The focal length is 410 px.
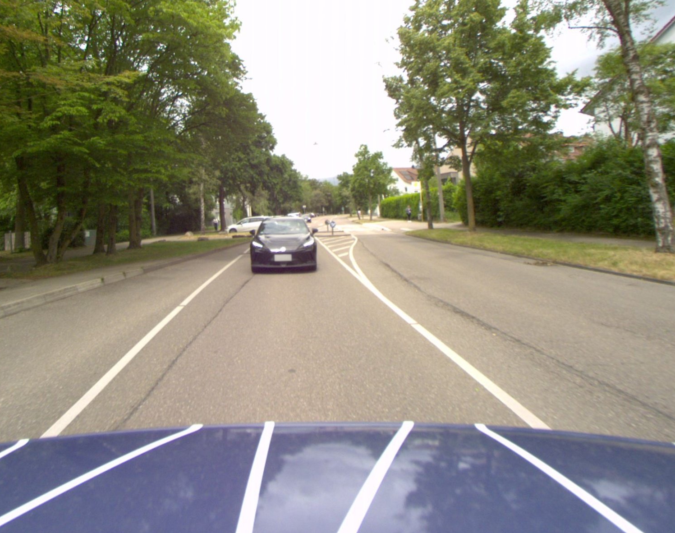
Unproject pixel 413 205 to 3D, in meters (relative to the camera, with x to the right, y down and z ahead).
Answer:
(7.64, -6.69, 45.54)

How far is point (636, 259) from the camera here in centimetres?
1103

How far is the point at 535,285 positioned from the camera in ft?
30.9

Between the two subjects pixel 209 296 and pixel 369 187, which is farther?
pixel 369 187

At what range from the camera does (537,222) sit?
21.5 m

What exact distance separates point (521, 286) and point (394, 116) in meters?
15.3

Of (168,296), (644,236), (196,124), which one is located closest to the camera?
(168,296)

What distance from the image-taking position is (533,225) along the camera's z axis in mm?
22166

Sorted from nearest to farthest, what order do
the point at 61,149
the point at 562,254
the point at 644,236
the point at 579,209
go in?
the point at 61,149
the point at 562,254
the point at 644,236
the point at 579,209

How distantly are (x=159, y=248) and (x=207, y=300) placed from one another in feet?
49.9

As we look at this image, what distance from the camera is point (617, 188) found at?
53.3 feet

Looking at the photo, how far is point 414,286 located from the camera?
9414 mm

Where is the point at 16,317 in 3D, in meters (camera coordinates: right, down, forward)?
(-5.45, 0.89, 6.27)

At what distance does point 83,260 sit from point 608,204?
811 inches

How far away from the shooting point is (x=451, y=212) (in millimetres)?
35122

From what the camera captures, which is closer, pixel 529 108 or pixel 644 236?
pixel 644 236

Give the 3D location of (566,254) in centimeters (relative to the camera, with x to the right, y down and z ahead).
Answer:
(620, -45, 1280)

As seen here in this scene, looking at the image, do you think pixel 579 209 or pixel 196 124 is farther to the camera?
pixel 196 124

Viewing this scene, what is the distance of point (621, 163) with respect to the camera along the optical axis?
15.6m

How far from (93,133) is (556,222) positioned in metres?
19.9

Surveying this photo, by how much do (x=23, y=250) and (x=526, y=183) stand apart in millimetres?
27569

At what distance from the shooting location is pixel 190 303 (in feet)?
25.4

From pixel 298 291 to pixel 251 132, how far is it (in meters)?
12.8
